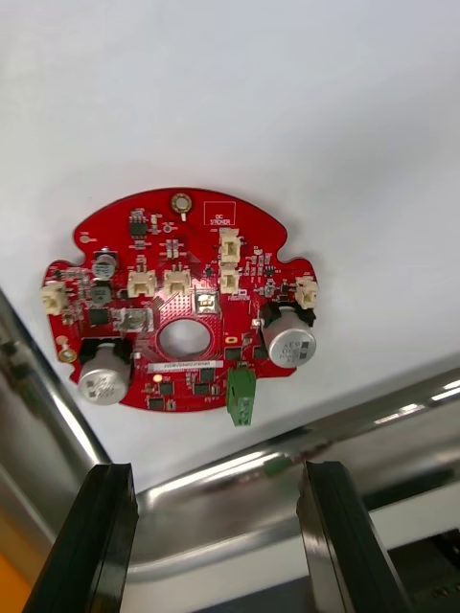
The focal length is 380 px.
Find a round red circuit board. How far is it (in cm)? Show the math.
Pixel: (182, 303)
Opposite edges: (43, 281), (314, 321)
Span in the image = sqrt((314 - 43)**2 + (321 - 281)**2) = 274 px
Actual span ~ 9.0 cm
Distance = focal length * actual span / span in the image = 380 * 9.0 / 274 = 12.5 cm
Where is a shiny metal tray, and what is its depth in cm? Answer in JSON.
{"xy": [287, 461], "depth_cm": 16.0}
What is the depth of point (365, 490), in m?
0.15
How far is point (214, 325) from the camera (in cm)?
13.5
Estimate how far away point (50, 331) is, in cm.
13.9
